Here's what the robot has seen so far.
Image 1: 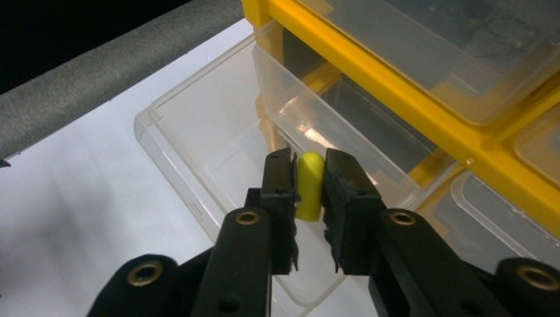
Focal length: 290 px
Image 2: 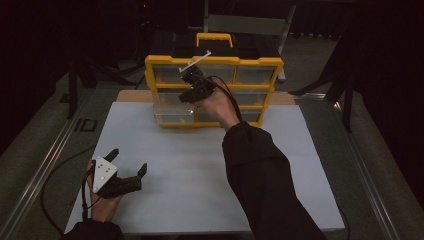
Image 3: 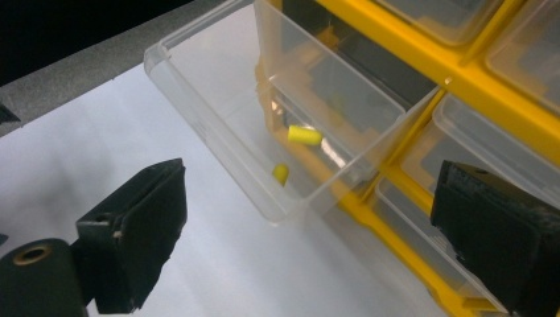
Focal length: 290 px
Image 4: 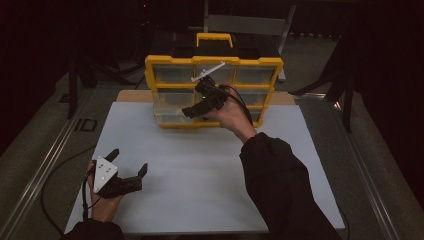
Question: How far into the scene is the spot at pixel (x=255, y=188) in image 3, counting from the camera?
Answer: Looks like 4.7 inches.

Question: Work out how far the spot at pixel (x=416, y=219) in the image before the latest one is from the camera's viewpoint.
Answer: I'd say 8.0 inches.

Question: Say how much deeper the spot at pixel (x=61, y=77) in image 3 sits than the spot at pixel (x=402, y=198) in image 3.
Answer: Around 35.1 inches deeper.

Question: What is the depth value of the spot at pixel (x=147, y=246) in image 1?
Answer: Roughly 12.1 inches.

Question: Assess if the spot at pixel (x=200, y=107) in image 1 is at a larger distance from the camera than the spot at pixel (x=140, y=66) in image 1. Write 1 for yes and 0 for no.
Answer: 0

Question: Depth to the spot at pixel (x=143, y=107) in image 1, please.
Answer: Estimated at 15.1 inches.

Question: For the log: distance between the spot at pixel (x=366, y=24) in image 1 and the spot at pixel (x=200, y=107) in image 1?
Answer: 4.1 inches

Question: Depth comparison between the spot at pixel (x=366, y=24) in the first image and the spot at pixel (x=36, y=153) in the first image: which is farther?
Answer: The spot at pixel (x=36, y=153) in the first image is the more distant one.

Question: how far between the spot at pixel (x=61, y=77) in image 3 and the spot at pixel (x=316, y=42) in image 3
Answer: The distance is about 51.1 inches.

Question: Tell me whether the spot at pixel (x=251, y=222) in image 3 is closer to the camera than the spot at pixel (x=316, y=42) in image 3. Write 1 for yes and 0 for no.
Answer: 0

